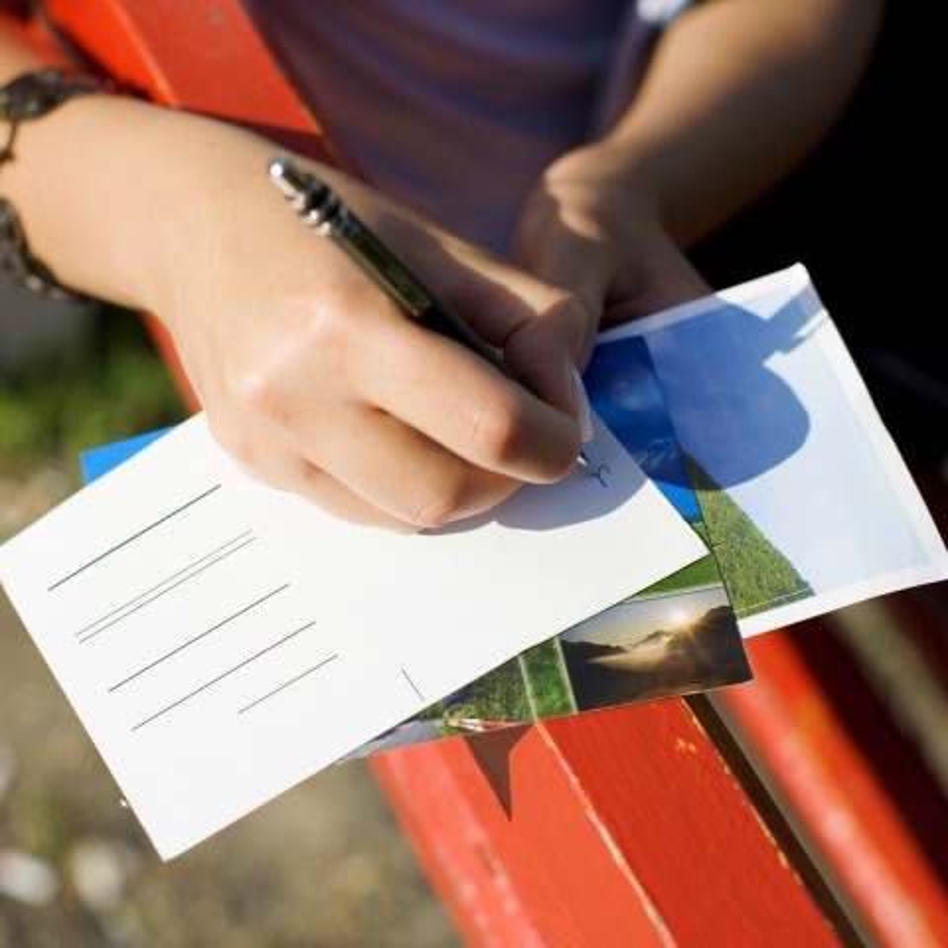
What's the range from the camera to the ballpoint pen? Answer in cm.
around 40.6 centimeters
